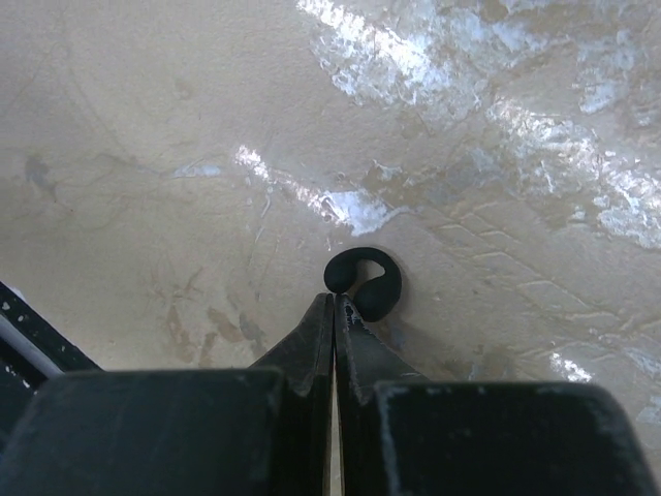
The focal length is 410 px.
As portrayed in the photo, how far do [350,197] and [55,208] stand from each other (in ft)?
0.491

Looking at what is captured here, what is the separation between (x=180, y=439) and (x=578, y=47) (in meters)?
0.137

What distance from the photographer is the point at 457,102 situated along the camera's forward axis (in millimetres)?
127

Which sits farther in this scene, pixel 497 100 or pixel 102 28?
pixel 102 28

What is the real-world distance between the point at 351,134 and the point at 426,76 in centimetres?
3.0

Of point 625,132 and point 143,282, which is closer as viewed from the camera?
point 625,132

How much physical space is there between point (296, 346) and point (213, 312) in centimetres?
9.1

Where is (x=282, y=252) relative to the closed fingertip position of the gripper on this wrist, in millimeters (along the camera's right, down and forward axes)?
(-20, -19, 8)

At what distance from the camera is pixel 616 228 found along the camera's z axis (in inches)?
4.68

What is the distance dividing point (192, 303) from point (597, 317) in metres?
0.153

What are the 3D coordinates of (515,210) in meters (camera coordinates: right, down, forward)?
(0.056, -0.014, 0.127)

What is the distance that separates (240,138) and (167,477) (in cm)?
14.1

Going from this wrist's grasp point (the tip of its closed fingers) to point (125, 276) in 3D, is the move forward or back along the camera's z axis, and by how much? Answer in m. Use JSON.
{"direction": "forward", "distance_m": 0.037}

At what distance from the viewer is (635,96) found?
0.112 m

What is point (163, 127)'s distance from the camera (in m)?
0.165

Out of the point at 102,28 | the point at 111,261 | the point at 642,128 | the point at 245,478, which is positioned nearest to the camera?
the point at 245,478

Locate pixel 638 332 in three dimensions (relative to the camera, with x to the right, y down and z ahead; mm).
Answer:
(91, 24, 122)

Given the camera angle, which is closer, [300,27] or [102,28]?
[300,27]

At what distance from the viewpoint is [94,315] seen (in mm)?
198

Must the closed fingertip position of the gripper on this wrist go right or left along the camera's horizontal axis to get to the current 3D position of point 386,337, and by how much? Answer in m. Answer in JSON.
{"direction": "right", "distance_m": 0.019}

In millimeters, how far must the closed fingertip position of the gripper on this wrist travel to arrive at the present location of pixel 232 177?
63

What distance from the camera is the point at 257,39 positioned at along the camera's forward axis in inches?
5.72

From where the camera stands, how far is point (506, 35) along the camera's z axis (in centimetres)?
11.9

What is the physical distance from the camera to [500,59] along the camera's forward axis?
0.121 m

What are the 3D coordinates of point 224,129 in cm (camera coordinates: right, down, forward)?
(-4.4, -4.8, 15.6)

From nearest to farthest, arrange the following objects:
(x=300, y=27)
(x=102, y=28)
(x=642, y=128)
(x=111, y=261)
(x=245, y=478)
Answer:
(x=245, y=478)
(x=642, y=128)
(x=300, y=27)
(x=102, y=28)
(x=111, y=261)

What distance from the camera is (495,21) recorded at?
0.393ft
